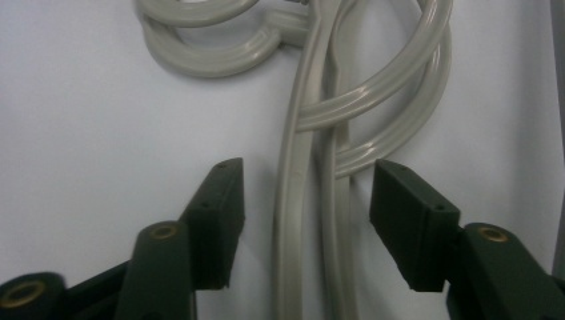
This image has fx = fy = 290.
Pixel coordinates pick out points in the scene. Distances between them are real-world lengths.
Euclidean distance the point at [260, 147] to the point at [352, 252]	0.05m.
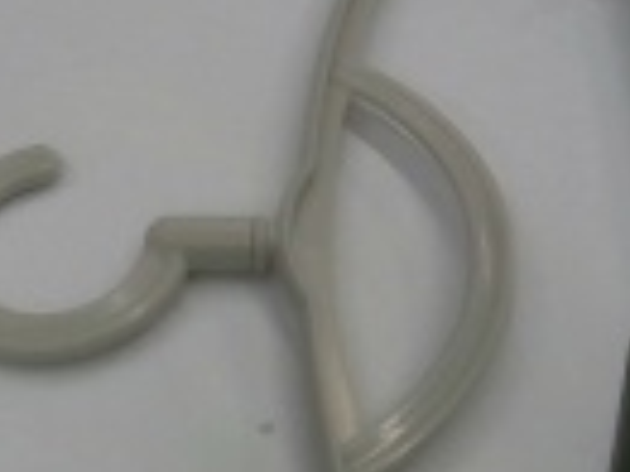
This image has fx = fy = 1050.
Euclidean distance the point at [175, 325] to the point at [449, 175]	0.08m.
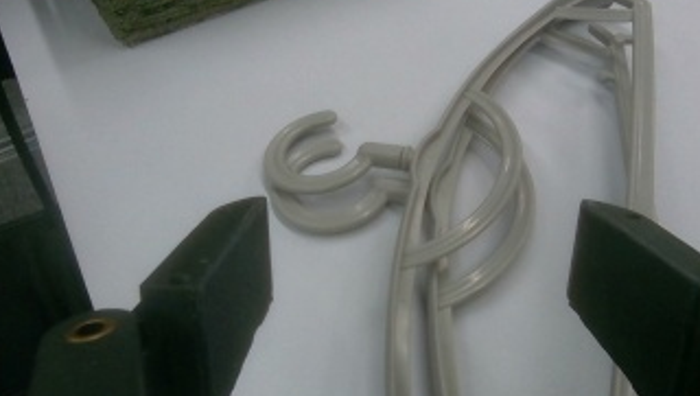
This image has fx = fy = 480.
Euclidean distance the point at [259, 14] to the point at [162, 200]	0.18m.
